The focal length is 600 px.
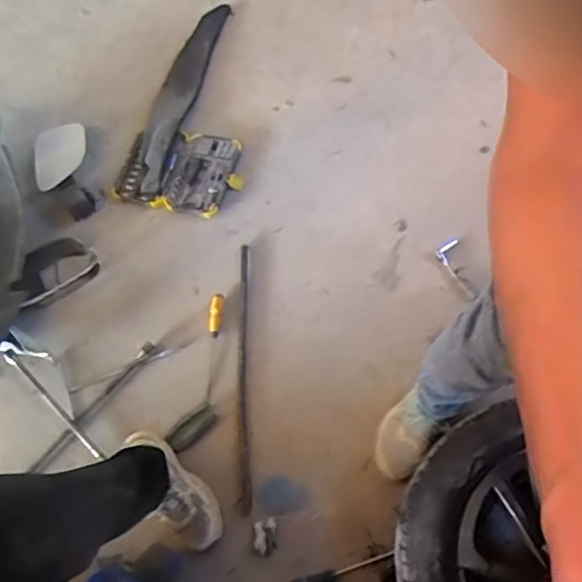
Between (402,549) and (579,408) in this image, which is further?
(402,549)

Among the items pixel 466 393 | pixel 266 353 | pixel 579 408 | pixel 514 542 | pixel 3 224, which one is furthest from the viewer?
pixel 3 224

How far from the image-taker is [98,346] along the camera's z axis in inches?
57.36

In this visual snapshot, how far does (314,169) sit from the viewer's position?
1633 millimetres

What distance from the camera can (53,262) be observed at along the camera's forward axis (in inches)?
61.57

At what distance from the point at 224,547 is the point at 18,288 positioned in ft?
2.631

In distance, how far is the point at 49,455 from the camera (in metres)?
1.359

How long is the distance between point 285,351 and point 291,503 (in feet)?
1.098

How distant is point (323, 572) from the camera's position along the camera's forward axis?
1246 mm

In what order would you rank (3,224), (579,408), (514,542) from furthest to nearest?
(3,224)
(514,542)
(579,408)

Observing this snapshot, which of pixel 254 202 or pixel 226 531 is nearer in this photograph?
pixel 226 531

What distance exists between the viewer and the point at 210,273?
60.01 inches

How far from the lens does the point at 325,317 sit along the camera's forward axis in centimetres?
145.9

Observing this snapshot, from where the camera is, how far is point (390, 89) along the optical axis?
170.3 cm

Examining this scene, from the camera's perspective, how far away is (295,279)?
4.897ft

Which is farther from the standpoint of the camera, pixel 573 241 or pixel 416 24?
pixel 416 24

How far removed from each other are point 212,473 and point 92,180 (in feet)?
2.779

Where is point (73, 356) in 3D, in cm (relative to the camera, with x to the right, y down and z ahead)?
(-52.4, 15.7, 144.4)

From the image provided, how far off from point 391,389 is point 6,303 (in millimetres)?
920

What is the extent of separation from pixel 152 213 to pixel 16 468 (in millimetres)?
720

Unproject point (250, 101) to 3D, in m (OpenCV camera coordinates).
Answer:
(-0.119, -0.553, 1.740)

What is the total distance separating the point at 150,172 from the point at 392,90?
2.355ft

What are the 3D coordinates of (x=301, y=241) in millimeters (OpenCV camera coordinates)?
(27, -128, 1543)
